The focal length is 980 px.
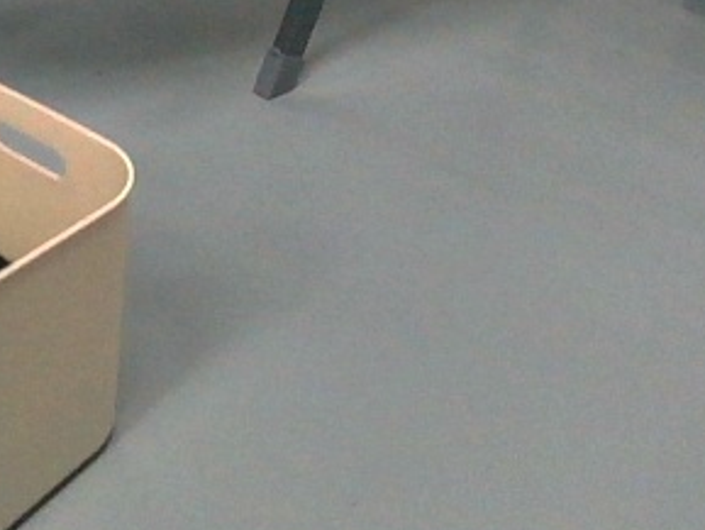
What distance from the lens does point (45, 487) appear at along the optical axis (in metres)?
0.673

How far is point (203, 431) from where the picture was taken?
77.3cm

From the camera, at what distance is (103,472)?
72.6 cm

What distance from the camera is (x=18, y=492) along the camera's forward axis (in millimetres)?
648

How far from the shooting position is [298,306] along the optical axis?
90.9cm

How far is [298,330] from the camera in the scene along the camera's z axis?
881 millimetres

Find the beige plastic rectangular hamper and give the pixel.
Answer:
(42, 321)

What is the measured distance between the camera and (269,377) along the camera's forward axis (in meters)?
0.829
